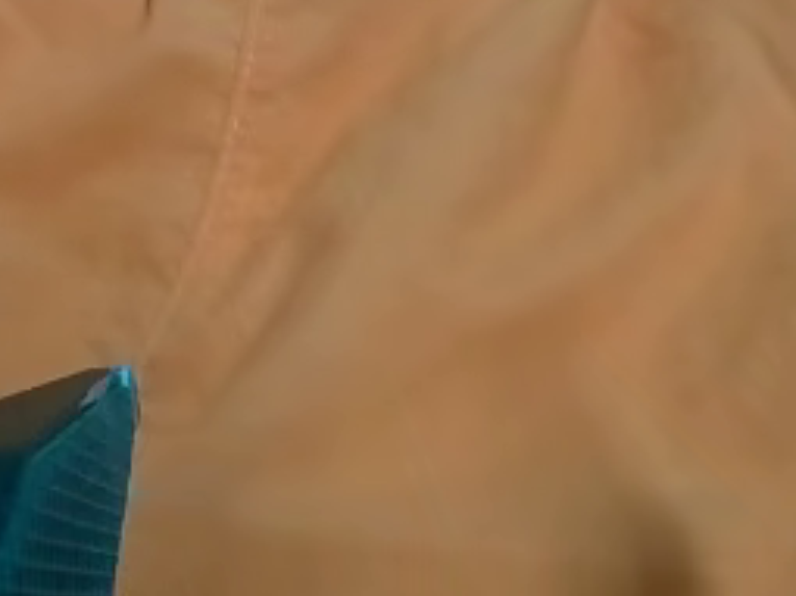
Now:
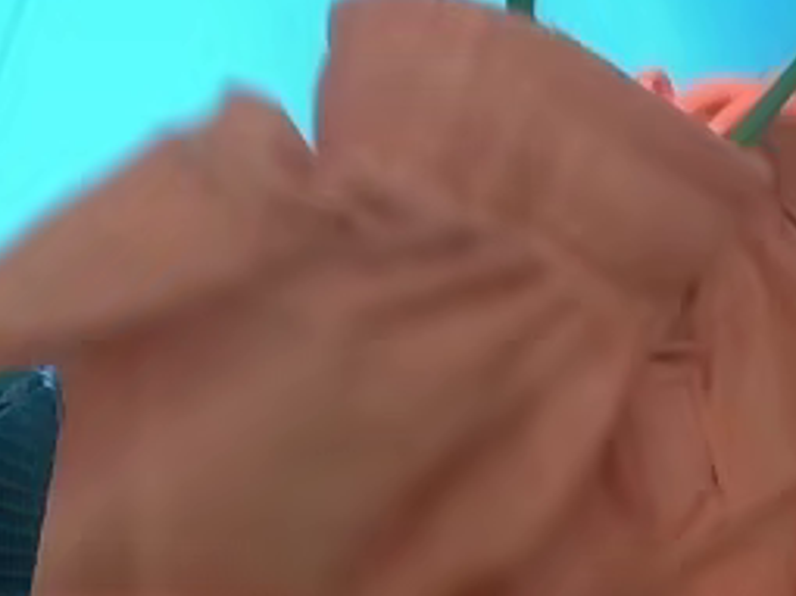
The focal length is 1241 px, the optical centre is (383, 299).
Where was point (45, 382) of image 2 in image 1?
on the gripper
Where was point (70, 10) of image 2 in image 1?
out of view
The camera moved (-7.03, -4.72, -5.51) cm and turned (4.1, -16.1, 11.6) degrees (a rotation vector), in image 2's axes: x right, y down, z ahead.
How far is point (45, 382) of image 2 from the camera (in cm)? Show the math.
Same point in image 1: it moves with the camera, so can't triangulate
Depth by eye: about 10.4 cm
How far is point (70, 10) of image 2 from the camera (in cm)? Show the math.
Same point in image 1: out of view, so can't triangulate
Depth by eye: about 42.7 cm
